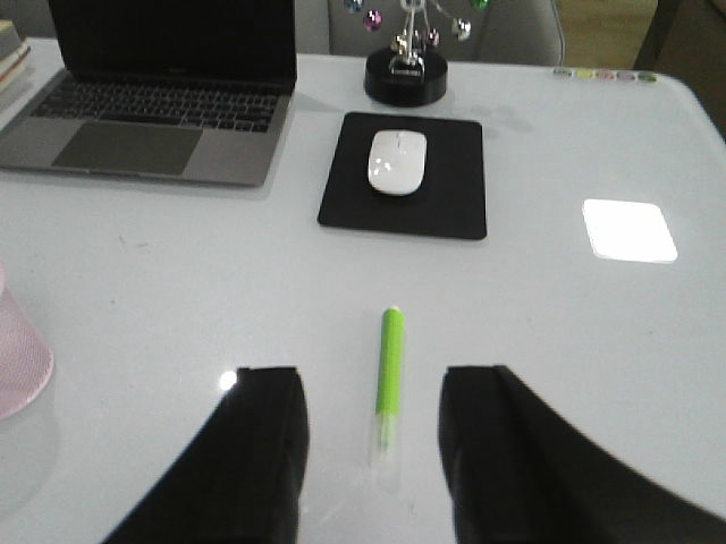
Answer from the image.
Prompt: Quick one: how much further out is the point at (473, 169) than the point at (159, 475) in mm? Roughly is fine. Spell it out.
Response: Two hundred twenty-eight millimetres.

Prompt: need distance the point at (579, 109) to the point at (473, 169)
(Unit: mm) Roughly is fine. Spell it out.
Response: One hundred ninety millimetres.

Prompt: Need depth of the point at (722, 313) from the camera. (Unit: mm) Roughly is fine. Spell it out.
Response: Four hundred seventy-five millimetres.

